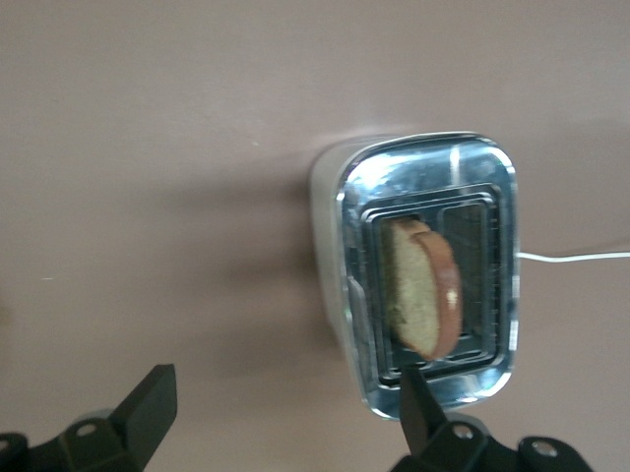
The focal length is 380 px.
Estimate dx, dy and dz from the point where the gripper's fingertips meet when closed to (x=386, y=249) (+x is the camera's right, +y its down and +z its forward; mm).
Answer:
(67, -50, 148)

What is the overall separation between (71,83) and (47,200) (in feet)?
0.436

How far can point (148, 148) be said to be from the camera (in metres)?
0.432

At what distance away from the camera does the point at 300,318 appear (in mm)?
504

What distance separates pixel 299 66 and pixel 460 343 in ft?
1.129

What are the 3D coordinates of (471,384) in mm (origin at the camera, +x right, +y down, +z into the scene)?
(140, 135, 346)

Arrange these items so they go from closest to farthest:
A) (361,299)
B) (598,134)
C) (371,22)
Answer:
(361,299), (371,22), (598,134)

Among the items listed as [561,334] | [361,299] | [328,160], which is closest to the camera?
[361,299]

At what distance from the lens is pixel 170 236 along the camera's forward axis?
0.458m

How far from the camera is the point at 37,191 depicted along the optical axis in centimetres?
42.6

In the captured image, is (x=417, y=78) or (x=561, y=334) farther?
(x=561, y=334)

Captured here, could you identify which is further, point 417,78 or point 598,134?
point 598,134

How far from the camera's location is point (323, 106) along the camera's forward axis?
1.473 feet

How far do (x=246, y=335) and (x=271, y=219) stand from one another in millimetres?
158

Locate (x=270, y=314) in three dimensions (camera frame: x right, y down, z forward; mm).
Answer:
(-62, 100, 497)

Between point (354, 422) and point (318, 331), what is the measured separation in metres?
0.158

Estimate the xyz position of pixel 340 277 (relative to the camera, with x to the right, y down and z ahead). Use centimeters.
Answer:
(1.8, 3.3, 31.2)

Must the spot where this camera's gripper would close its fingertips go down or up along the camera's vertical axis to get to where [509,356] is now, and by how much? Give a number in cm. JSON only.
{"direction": "down", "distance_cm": 5.0}

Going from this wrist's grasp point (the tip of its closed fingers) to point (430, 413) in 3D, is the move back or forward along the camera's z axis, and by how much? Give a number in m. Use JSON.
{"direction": "back", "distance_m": 0.049}

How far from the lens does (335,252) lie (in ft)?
1.031

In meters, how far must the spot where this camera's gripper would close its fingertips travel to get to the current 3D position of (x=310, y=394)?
0.402

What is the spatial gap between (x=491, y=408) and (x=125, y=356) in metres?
0.535

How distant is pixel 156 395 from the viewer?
130 mm

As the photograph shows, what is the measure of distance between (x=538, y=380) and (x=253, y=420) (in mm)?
436

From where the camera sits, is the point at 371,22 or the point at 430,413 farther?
the point at 371,22

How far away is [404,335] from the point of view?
325 millimetres

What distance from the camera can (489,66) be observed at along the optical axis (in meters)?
0.466
